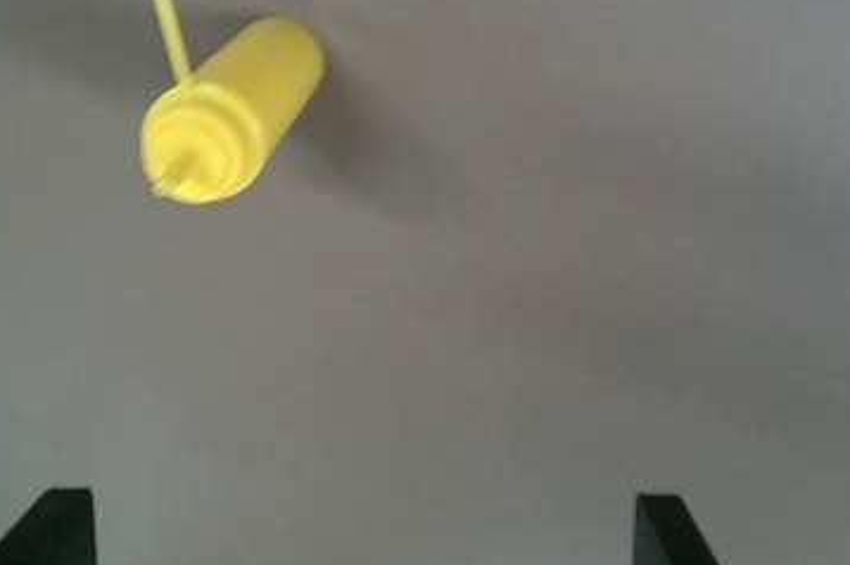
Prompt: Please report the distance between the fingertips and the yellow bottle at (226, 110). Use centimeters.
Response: 21.4

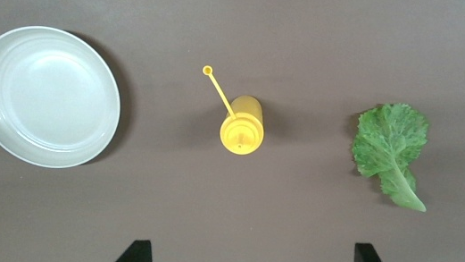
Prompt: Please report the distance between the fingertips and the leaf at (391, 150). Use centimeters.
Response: 38.9

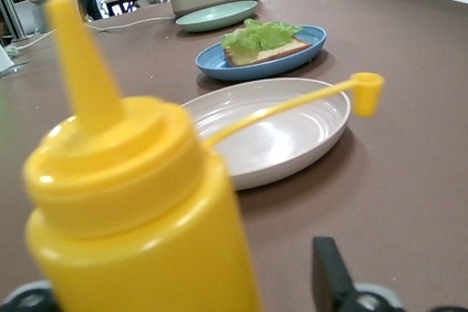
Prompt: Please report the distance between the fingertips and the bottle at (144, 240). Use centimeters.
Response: 8.3

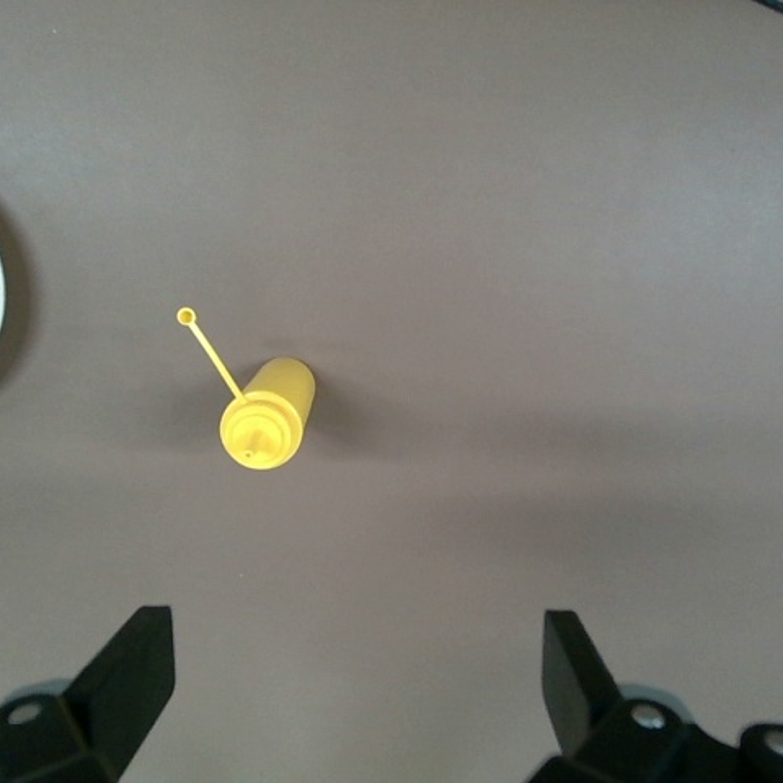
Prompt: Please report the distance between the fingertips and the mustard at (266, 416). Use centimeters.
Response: 21.0

